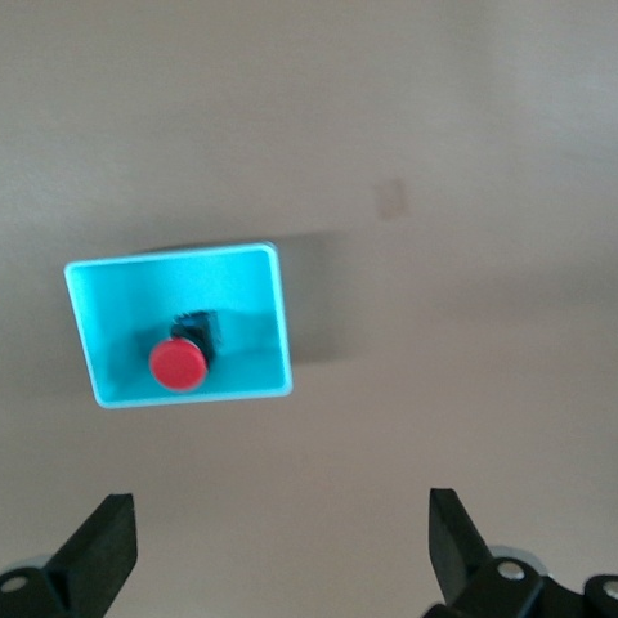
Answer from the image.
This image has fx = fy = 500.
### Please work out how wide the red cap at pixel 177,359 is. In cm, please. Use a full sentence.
Edge to edge, the red cap at pixel 177,359 spans 3.8 cm.

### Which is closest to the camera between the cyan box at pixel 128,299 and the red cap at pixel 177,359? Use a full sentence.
Of the cyan box at pixel 128,299 and the red cap at pixel 177,359, the shallower in depth is the red cap.

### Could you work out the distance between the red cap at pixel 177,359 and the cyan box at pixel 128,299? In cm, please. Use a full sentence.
Taking depth into account, the red cap at pixel 177,359 and the cyan box at pixel 128,299 are 10.0 cm apart.

